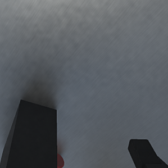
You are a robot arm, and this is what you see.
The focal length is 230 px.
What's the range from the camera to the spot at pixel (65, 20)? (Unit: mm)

169 mm from the camera.

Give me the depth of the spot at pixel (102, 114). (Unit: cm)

I'd say 22.2 cm.

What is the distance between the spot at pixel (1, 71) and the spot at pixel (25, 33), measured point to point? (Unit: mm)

That's roughly 41 mm.

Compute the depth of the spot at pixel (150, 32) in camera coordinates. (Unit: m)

About 0.183 m.

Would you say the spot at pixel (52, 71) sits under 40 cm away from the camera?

Yes.

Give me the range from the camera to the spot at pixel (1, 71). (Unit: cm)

Roughly 18.6 cm.

